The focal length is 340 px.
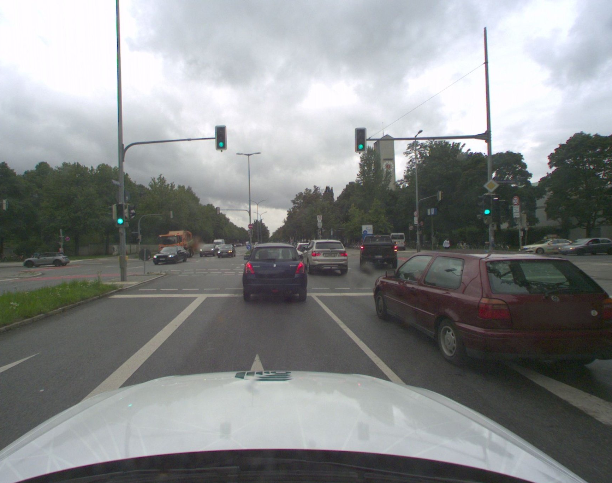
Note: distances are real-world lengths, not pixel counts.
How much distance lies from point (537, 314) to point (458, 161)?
170ft

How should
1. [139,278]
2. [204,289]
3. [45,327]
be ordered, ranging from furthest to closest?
1. [139,278]
2. [204,289]
3. [45,327]

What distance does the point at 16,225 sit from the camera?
135ft

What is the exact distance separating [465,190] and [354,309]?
1741 inches

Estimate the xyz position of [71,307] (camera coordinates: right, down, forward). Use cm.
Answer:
(-562, 156, 747)

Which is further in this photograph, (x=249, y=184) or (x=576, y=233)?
(x=576, y=233)

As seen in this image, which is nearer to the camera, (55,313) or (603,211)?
(55,313)

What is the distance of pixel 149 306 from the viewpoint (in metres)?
7.84

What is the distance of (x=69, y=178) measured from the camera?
44.8 meters

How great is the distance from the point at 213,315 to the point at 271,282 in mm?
1803

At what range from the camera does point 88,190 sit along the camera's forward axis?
45208 millimetres

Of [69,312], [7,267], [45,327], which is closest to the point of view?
[45,327]

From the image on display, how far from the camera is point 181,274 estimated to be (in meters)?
16.1

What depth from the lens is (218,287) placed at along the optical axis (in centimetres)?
1147

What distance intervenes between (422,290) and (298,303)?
3.80m

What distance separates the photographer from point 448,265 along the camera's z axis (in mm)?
5258

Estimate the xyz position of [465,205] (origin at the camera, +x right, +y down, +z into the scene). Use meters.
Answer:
(20.37, -4.64, 48.41)

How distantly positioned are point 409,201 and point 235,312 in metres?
51.7

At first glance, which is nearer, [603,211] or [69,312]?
[69,312]

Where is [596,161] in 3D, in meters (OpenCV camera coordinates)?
(30.17, -8.32, 40.99)

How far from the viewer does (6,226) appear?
1616 inches

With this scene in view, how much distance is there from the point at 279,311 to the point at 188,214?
2189 inches

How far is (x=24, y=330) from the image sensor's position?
5.64 meters
